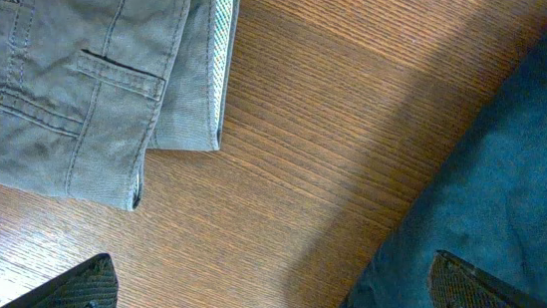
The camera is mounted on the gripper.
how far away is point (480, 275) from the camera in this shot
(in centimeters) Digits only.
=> 7.5
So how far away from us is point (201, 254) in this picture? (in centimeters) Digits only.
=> 22.9
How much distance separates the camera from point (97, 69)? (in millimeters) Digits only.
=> 170
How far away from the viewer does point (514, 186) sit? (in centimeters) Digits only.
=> 17.8
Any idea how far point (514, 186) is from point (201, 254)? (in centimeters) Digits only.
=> 20.0
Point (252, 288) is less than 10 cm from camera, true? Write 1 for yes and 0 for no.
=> 0
